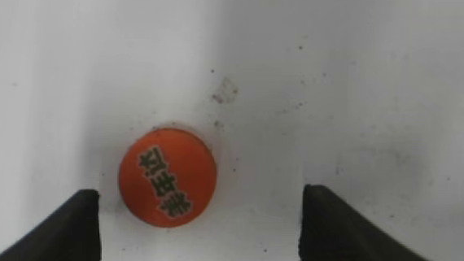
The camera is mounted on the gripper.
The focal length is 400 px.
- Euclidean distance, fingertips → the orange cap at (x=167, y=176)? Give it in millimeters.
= 19
